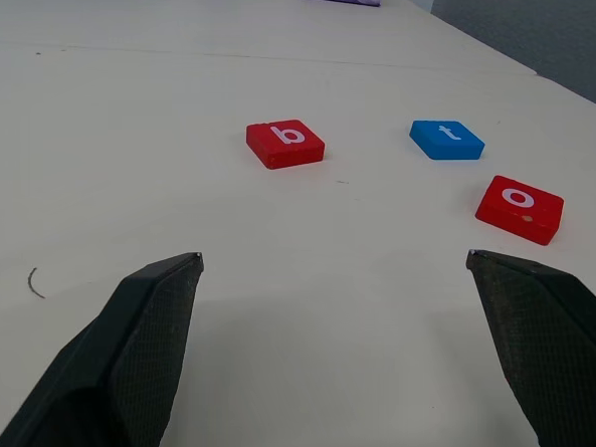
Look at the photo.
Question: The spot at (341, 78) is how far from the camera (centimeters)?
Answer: The spot at (341, 78) appears at a camera distance of 31.5 centimeters.

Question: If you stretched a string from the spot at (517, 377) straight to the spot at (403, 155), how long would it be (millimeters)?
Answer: The 3D distance between the spot at (517, 377) and the spot at (403, 155) comes to 164 millimeters.

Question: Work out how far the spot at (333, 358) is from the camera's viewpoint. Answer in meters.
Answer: The camera sees the spot at (333, 358) at a depth of 0.116 meters.

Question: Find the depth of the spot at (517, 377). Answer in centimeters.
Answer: From the viewpoint of this photo, the spot at (517, 377) is 8.1 centimeters away.

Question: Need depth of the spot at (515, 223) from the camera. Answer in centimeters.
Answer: Relative to the camera, the spot at (515, 223) sits at a depth of 17.6 centimeters.

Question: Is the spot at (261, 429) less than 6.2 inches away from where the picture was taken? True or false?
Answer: True

